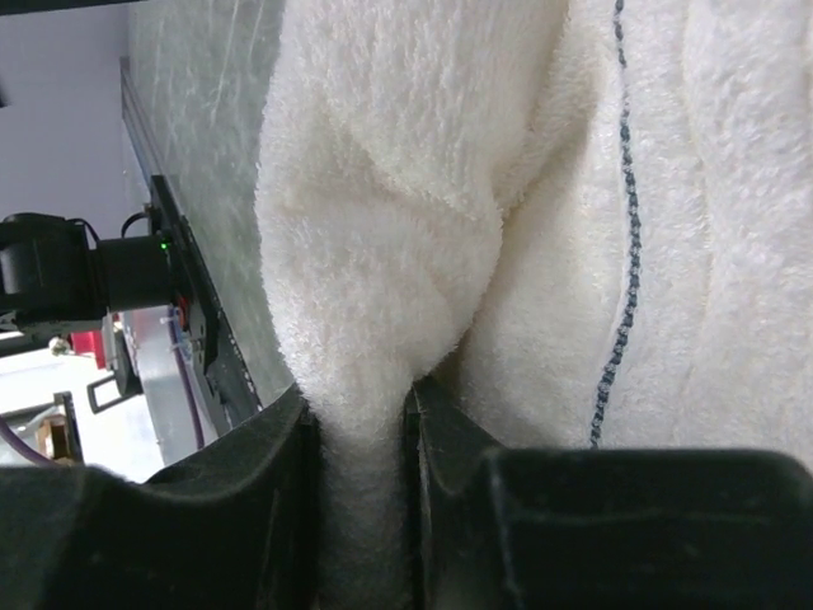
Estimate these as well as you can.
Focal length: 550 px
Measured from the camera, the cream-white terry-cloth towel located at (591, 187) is 11.4 centimeters away.
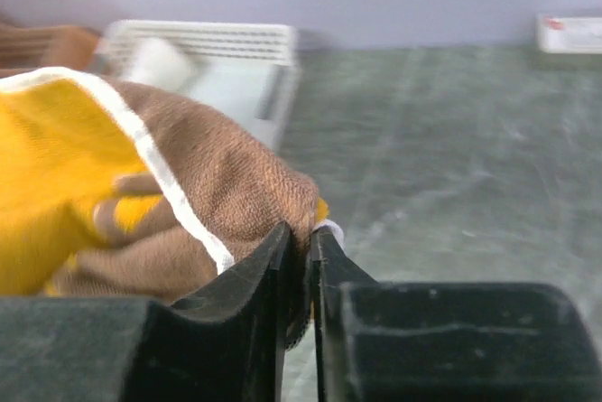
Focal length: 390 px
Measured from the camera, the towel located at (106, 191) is 18.3 centimeters away.
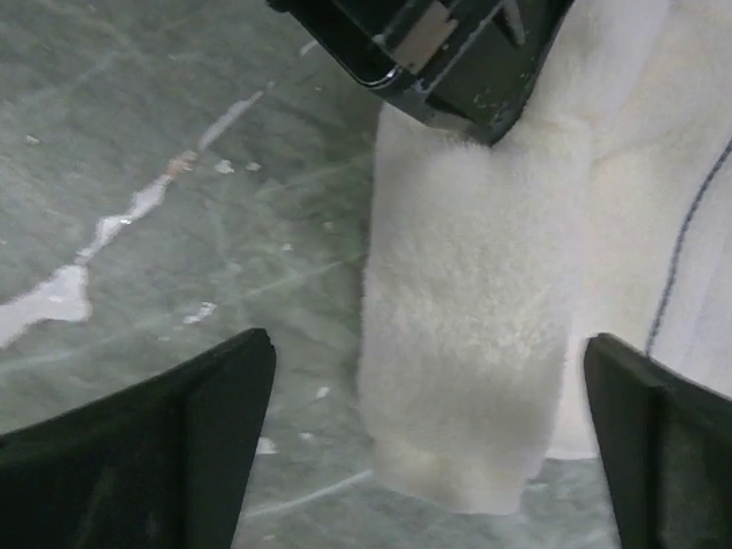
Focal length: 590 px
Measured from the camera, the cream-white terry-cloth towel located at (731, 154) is 18.5 centimeters away.
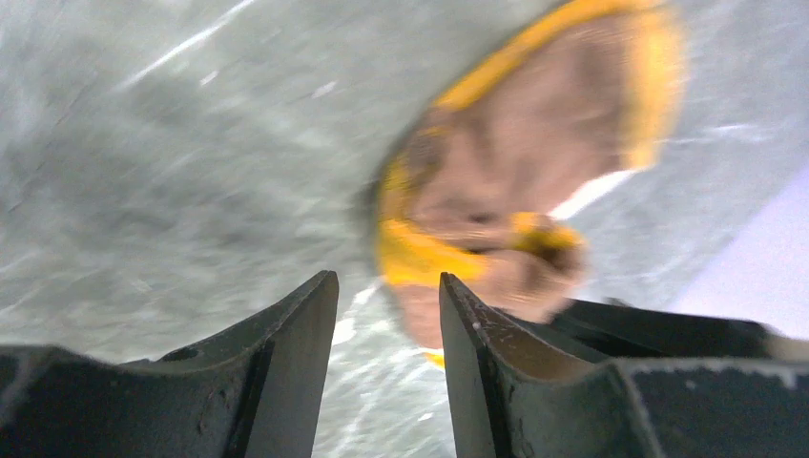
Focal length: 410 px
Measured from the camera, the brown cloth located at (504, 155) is 18.3 centimeters away.
